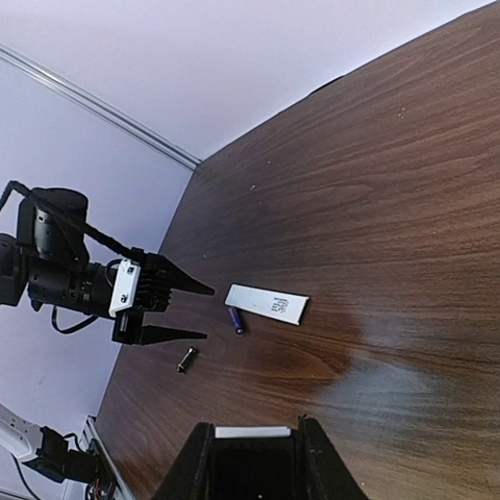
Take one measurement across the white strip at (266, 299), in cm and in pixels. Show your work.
Real span ≈ 2.8 cm
Endpoints: (263, 315), (269, 291)
Span in pixels = √((269 − 263)² + (315 − 291)²) = 25 px
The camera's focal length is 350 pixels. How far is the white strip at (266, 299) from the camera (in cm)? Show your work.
Distance = focal length × real span / span in pixels = 350 × 2.8 / 25 = 39.2 cm
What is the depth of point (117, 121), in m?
0.85
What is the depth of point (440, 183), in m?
0.27
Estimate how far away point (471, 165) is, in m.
0.25
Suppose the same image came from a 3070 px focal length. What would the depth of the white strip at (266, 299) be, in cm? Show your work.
Distance = focal length × real span / span in pixels = 3070 × 2.8 / 25 = 343.8 cm
